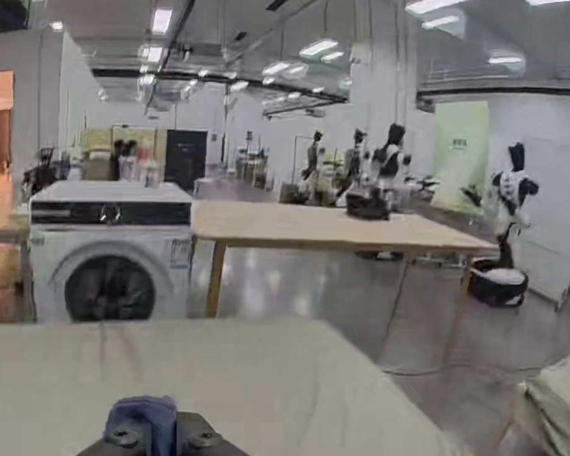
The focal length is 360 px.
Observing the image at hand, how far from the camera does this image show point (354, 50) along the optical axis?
646.9 cm

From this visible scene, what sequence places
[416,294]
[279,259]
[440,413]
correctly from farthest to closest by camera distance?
1. [279,259]
2. [416,294]
3. [440,413]

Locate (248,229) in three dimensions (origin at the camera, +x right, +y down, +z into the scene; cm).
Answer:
(-13.9, 0.6, 138.4)

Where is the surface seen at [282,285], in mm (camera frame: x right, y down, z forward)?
(-16, 483, 3046)

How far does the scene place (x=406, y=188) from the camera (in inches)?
164.50

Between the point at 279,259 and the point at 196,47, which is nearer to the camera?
the point at 279,259

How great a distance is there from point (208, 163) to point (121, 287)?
6996 millimetres

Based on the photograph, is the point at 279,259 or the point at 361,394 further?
the point at 279,259

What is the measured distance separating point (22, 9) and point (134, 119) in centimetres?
373.9

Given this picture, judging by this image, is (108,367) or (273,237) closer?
(108,367)

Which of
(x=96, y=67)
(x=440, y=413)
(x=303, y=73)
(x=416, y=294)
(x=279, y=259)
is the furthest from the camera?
(x=303, y=73)

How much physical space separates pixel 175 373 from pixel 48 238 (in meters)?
0.726

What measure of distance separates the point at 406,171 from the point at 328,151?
3067mm

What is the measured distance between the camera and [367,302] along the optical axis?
2905 mm

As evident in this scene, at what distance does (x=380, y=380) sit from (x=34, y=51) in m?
6.419

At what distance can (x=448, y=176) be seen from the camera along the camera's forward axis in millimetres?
4691

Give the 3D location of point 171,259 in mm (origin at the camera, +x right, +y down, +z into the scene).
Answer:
(-405, 110, 1227)

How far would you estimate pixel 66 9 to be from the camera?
655.1 cm

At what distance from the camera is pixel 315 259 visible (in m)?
3.941

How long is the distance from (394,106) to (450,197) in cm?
246.4

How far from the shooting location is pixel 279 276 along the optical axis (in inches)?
127.58

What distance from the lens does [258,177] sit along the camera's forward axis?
813.5 cm

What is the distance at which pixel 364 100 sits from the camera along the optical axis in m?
6.309
